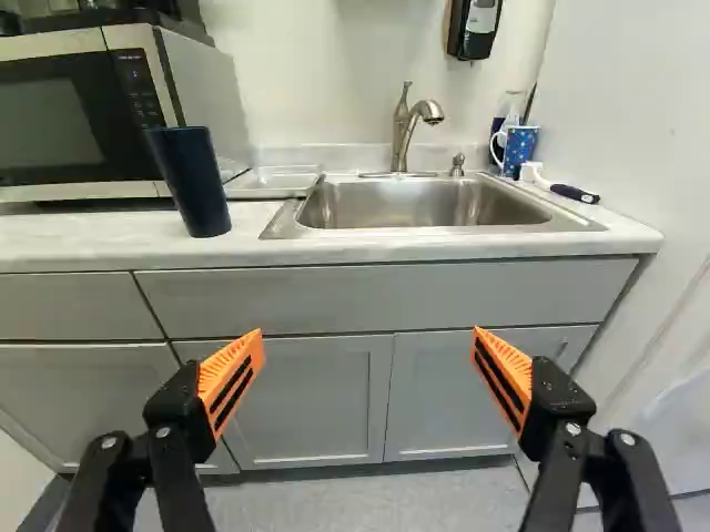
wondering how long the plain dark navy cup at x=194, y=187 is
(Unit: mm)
About 169 mm

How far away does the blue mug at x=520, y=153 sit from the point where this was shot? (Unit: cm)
About 79.5 cm

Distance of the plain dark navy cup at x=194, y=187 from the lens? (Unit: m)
About 0.419 m

